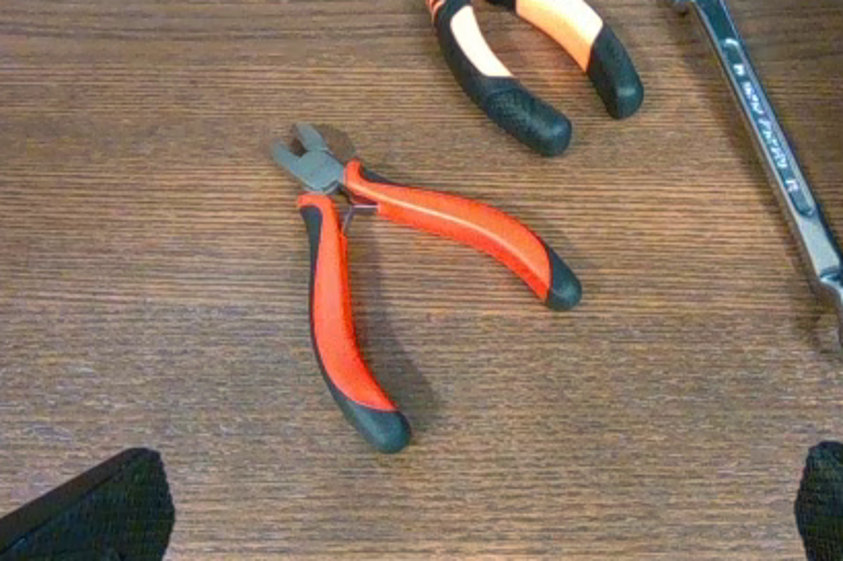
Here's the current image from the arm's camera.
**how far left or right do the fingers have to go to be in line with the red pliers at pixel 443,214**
Left: 13 mm.

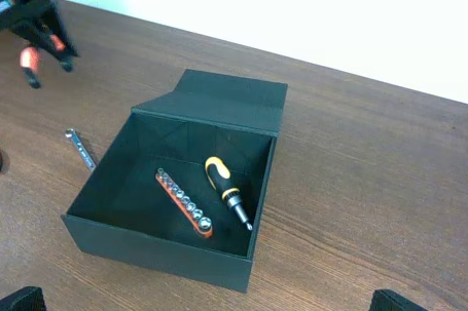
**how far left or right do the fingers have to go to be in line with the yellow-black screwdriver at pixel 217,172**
Right: 12 mm.

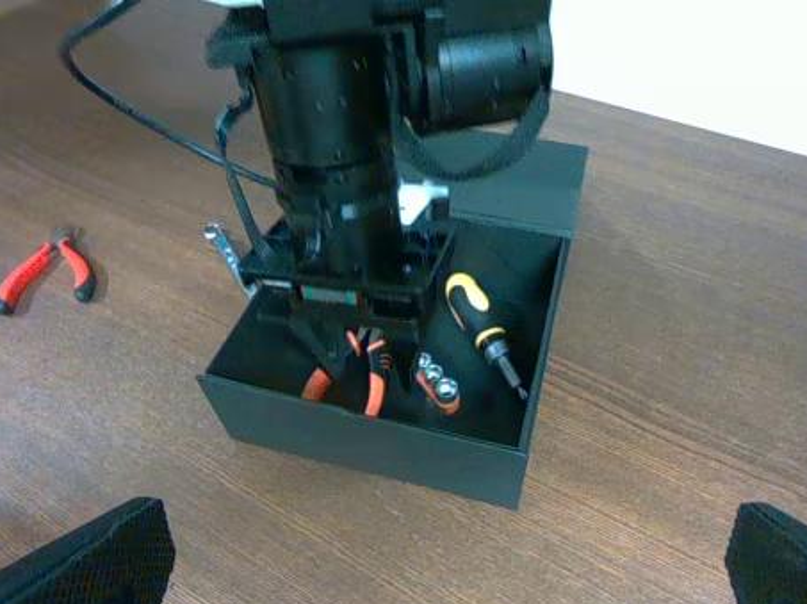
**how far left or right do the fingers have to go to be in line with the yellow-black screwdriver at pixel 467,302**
Right: 12 mm.

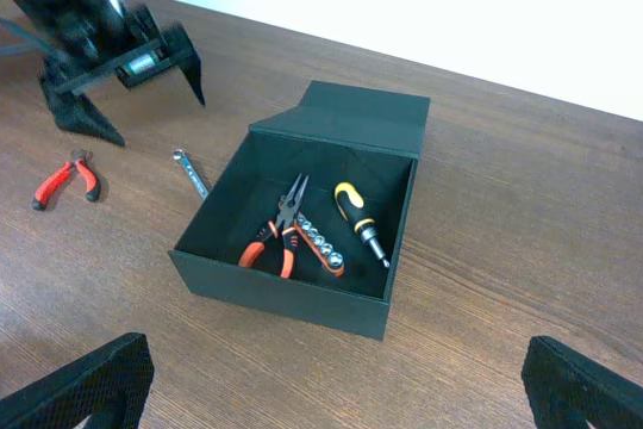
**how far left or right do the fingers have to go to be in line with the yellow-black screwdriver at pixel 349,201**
Right: 12 mm.

